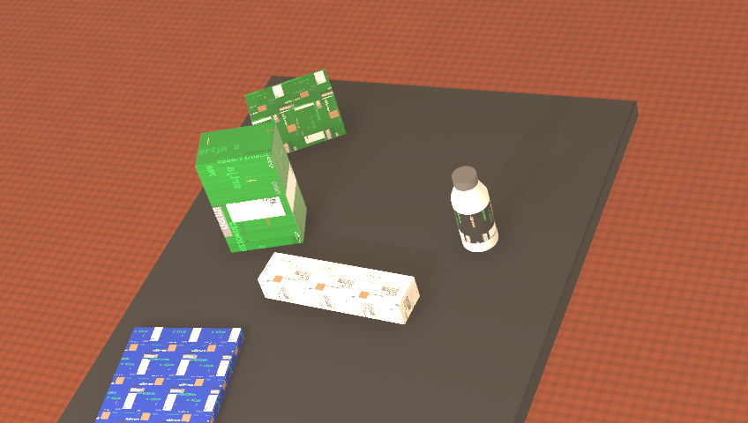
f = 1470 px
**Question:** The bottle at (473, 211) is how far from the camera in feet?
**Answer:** 5.8 ft

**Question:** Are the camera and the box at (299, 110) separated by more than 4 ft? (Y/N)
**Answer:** Y

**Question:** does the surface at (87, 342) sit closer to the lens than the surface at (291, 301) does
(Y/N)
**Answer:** N

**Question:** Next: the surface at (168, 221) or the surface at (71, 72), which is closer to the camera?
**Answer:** the surface at (168, 221)

